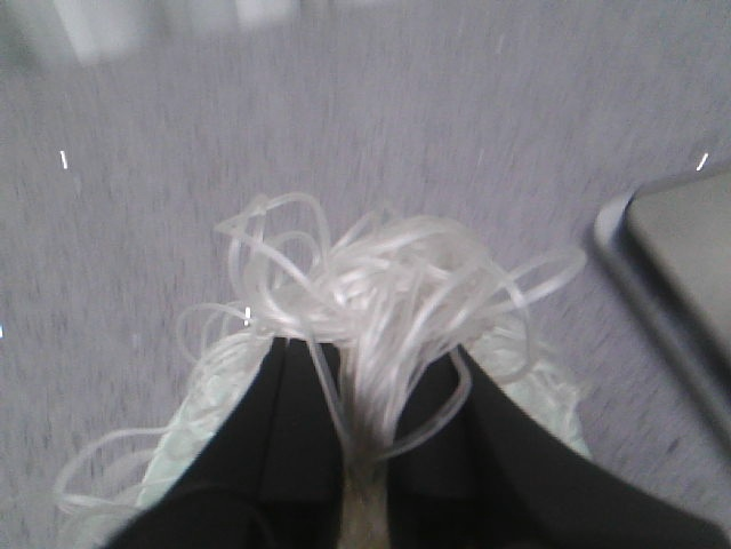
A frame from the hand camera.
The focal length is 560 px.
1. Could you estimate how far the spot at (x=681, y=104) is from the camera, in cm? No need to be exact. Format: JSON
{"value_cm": 40}
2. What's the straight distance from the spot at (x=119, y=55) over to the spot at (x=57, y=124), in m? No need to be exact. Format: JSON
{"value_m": 0.09}
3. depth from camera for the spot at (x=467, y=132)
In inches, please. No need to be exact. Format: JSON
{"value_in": 15}
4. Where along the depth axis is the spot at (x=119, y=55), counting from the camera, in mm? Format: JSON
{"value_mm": 450}
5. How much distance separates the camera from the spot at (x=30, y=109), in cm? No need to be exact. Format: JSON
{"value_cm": 41}
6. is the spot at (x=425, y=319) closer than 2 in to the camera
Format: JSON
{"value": false}
